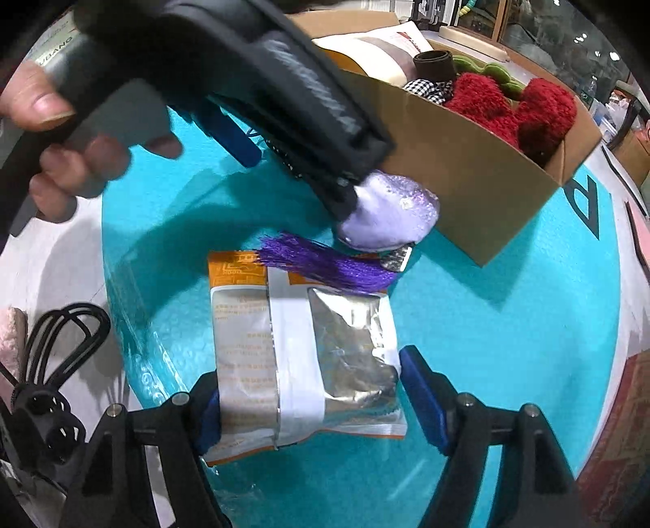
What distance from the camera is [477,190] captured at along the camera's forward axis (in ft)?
0.41

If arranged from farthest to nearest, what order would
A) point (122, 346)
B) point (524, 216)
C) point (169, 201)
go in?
point (169, 201), point (122, 346), point (524, 216)

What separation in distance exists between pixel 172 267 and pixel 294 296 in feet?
0.35

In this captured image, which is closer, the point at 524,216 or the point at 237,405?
the point at 237,405

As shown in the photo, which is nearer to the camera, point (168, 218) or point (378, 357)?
point (378, 357)

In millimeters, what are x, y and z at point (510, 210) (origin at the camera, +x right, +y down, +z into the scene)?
(112, -42, 114)

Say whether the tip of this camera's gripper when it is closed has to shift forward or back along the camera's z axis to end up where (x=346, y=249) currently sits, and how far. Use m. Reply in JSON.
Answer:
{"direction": "forward", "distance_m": 0.034}

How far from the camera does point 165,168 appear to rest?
21.1cm

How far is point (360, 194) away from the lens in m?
0.12

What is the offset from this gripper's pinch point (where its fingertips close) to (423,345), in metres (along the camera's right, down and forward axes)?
(0.060, 0.002, 0.010)

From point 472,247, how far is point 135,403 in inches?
10.53

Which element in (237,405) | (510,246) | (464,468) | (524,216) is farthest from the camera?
(510,246)

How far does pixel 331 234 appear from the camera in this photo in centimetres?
17.0

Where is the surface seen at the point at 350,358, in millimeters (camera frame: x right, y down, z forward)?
(13, 34, 107)

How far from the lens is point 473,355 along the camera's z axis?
134 mm

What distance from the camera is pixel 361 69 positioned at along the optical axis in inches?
6.31

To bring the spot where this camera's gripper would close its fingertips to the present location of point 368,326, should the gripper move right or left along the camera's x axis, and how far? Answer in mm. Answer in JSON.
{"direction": "right", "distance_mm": 21}

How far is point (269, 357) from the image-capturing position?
0.325 ft

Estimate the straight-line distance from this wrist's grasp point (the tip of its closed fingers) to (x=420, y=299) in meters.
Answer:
0.07

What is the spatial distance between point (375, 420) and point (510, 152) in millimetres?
150

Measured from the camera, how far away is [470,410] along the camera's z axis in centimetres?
6.7

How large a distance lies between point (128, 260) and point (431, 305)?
236mm

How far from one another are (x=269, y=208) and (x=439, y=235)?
12.9 cm

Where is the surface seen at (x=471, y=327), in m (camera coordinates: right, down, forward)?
(0.097, 0.030, 0.141)

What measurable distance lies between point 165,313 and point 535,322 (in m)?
0.27

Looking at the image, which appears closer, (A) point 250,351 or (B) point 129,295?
(A) point 250,351

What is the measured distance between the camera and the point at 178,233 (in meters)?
0.17
